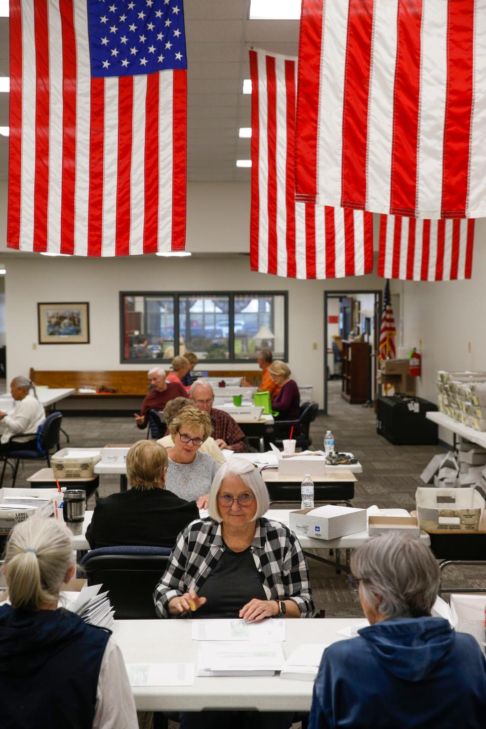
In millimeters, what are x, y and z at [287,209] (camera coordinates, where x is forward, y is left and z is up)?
(5930, -379, 1313)

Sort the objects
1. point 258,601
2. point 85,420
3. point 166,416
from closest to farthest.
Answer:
1. point 258,601
2. point 166,416
3. point 85,420

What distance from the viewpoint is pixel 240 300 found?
1472cm

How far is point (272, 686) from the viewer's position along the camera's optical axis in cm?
214

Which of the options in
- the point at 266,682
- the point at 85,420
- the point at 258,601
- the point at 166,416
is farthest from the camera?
the point at 85,420

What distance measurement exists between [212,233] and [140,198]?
7.83 m

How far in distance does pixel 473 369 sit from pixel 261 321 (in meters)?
6.34

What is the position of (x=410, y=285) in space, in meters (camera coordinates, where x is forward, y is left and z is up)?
(13.39, -3.20, 1.50)

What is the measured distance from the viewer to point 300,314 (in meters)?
14.6

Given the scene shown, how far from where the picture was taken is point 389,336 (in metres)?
14.3

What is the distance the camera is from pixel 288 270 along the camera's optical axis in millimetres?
6066

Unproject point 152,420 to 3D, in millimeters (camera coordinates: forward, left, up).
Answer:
(7523, 971, -601)

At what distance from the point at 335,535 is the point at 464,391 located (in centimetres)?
429

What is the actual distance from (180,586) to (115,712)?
98 centimetres

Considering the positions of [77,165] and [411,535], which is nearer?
[411,535]

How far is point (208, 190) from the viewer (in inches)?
465

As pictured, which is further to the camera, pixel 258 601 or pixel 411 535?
pixel 258 601

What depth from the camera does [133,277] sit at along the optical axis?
14.6 m

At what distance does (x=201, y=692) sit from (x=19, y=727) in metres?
0.57

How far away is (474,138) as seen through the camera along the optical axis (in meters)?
3.60

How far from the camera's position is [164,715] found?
2686mm

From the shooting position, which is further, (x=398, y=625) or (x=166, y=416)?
(x=166, y=416)

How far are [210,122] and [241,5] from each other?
298 cm
